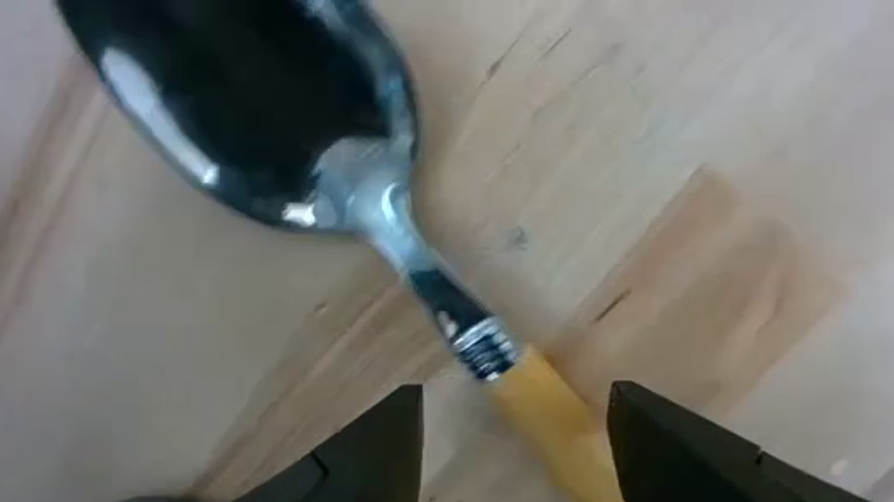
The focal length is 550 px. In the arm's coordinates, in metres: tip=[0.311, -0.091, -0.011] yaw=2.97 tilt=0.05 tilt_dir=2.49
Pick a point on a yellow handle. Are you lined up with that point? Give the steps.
Yellow handle: at (548, 413)
Spot straight below the gripper: (518, 404)
Gap right in the picture ≈ 0.006 m
Gap up in the picture ≈ 0.001 m
Picture right, in the arm's axes = (cos(yaw), sin(yaw)) = (cos(2.97), sin(2.97)) = (-0.985, 0.171)
Picture up, in the arm's axes = (-sin(yaw), cos(yaw)) = (-0.171, -0.985)
Move = gap right * picture right + gap up * picture up = 0.006 * (-0.985, 0.171) + 0.001 * (-0.171, -0.985) = (-0.006, 0.000) m
Target = tip + move = (0.311, -0.091) + (-0.006, 0.000) = (0.305, -0.091) m
Length of the move = sqrt((-0.006)^2 + 0.000^2) = 0.006 m
Lined up (within 0.02 m)? 0.006 < 0.02, so yes
